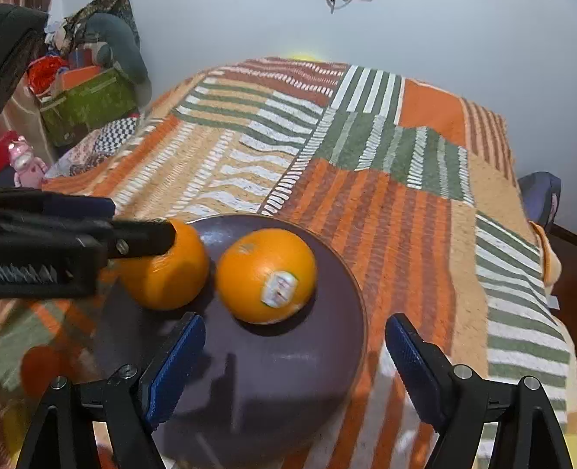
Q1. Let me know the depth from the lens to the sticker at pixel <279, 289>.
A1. ~0.141 m.

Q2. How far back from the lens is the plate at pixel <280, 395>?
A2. ~0.136 m.

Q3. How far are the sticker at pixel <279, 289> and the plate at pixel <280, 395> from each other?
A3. ~0.064 m.

